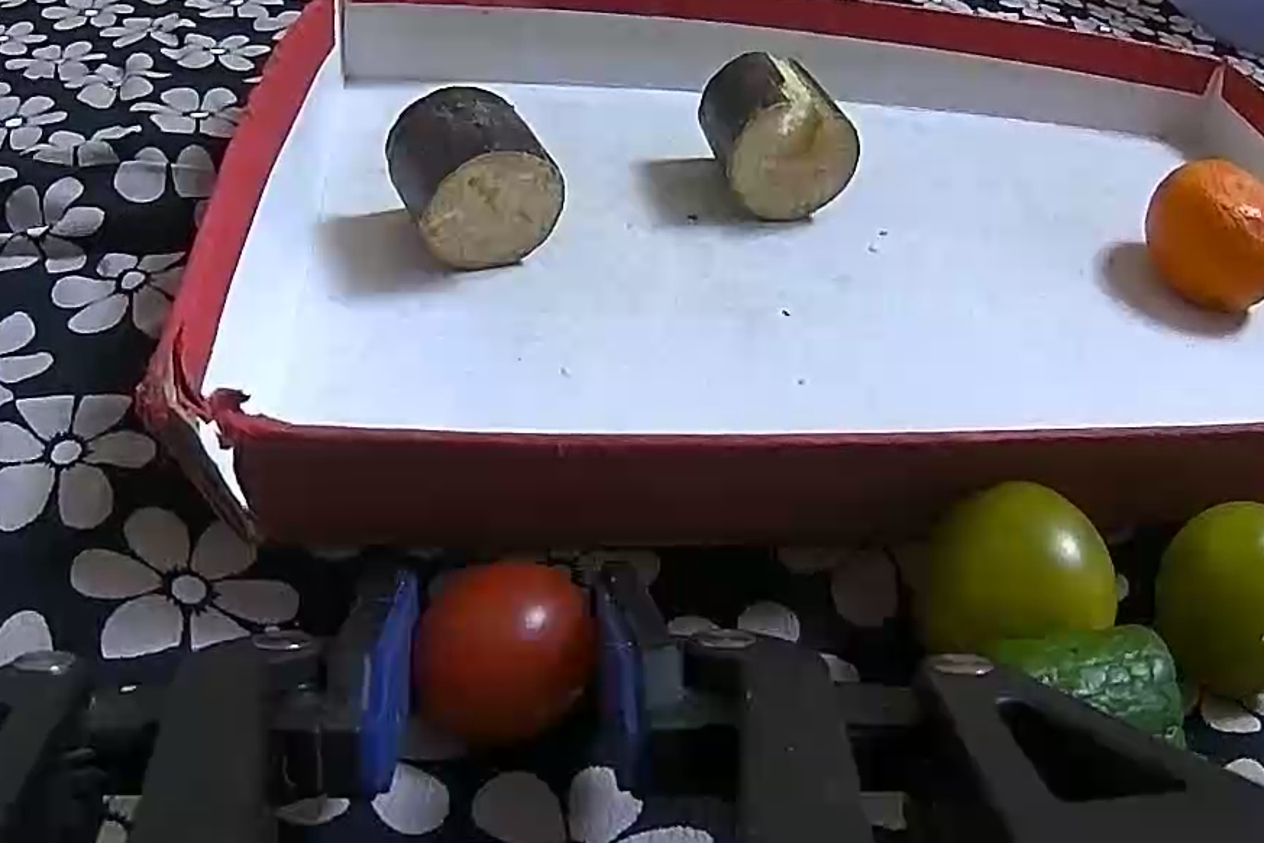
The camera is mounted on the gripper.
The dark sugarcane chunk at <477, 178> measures 0.032 metres across.
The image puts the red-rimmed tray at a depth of 0.224 metres.
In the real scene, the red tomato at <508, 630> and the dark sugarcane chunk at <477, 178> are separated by 0.120 metres, point to point.
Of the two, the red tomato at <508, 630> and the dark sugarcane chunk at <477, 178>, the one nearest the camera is the red tomato.
